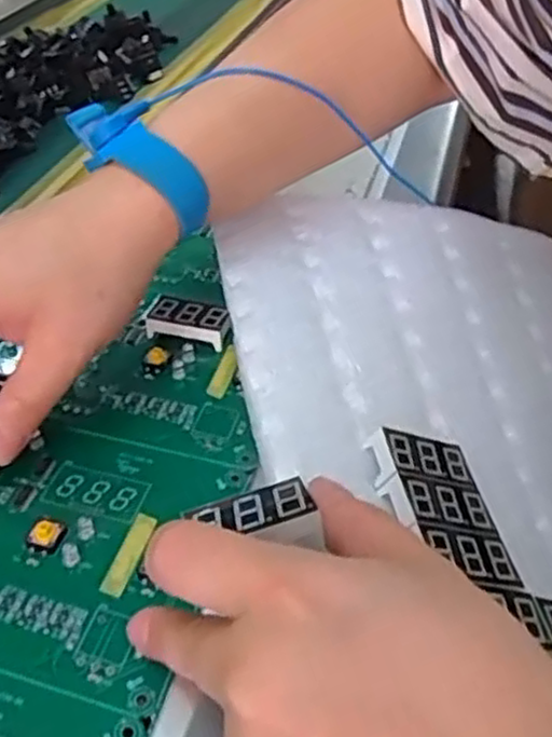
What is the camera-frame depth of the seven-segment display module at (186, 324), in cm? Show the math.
Opposite edges: (145, 312), (227, 332)
Actual size parallel to the image plane ≈ 4.1 cm
Apparent size = √((227 − 145)² + (332 − 312)²) = 84 px
Focal length ≈ 760 px
Distance from the camera = focal length × actual size ÷ apparent size = 760 × 4.1 ÷ 84 = 37.1 cm
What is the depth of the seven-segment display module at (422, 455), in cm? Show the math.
Opposite edges: (374, 484), (472, 476)
Actual size parallel to the image plane ≈ 3.5 cm
Apparent size = √((472 − 374)² + (484 − 476)²) = 98 px
Distance from the camera = focal length × actual size ÷ apparent size = 760 × 3.5 ÷ 98 = 27.1 cm
